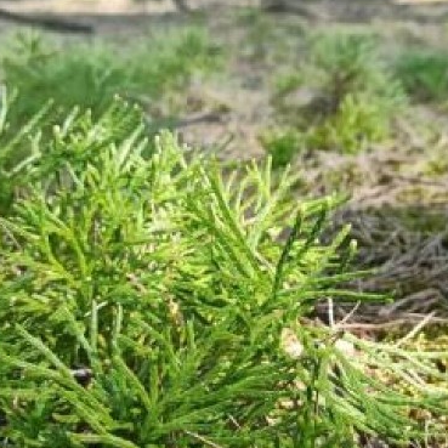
If you measured from the camera, would the clump of green vegetation at pixel (102, 72) or the point at (118, 244) be closer? Answer: point at (118, 244)
Along the viewing direction, how far away is the point at (378, 237) (centimeters)? Digits only. Answer: 128.9
Find out if the point at (362, 393) is farther than 50 cm from the camera
True or false? Answer: True.
Give me the range from the camera to the point at (98, 145). (in centimeters) Digits only. Answer: 105.8
How far does the clump of green vegetation at pixel (102, 72) sit from the point at (118, 244) (centimeters)? Digits only. Answer: 59.0
Checking: how far is the point at (362, 393) from the point at (98, 145) (centimeters)? Digits only. Answer: 32.7
